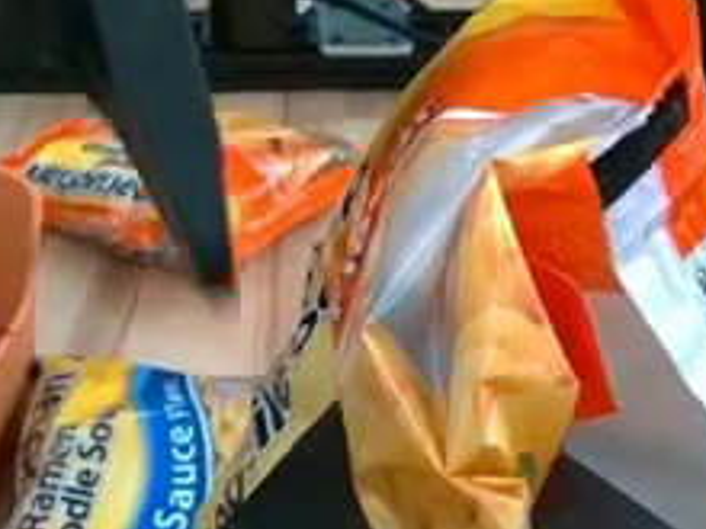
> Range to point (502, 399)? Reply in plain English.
Point (502, 399) has a depth from the camera of 0.080 m.
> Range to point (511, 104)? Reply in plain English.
Point (511, 104) has a depth from the camera of 0.099 m.
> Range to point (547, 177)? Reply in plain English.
Point (547, 177) has a depth from the camera of 0.093 m.
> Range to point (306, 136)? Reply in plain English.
Point (306, 136) has a depth from the camera of 0.466 m.
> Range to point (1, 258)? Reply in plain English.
Point (1, 258) has a depth from the camera of 0.336 m.
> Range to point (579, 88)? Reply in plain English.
Point (579, 88) has a depth from the camera of 0.100 m.
